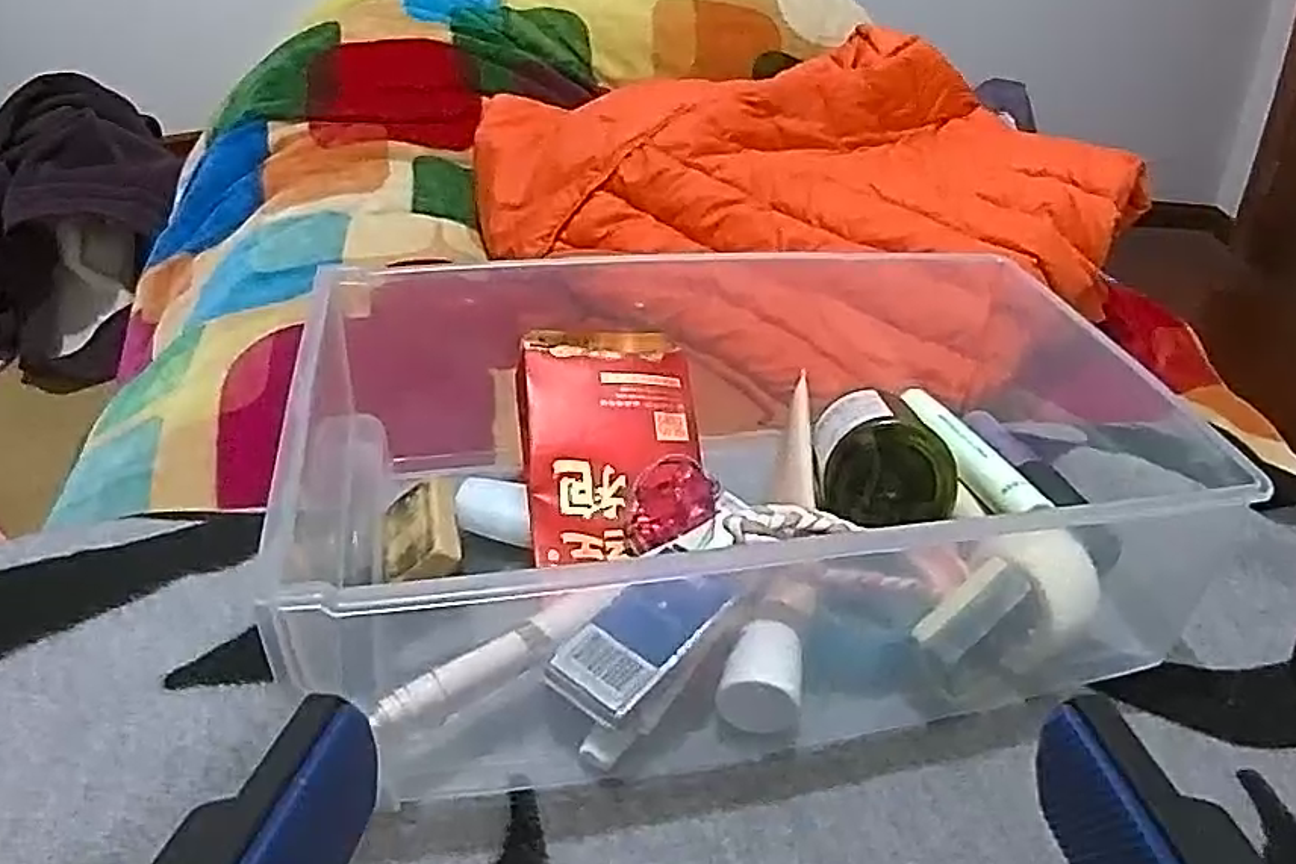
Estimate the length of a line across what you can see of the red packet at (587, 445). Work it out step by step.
Actual size ~ 5.5 cm
Edges: (523, 450), (697, 438)
Size in the image = sqrt((697 - 523)**2 + (450 - 438)**2) = 174 px
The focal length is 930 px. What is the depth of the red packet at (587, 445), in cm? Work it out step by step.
Depth = focal length * actual size / size in the image = 930 * 5.5 / 174 = 29.4 cm
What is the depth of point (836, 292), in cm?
33.7
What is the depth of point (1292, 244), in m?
2.04
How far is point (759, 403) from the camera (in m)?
0.35
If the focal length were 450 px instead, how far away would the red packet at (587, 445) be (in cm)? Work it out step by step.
Depth = focal length * actual size / size in the image = 450 * 5.5 / 174 = 14.2 cm
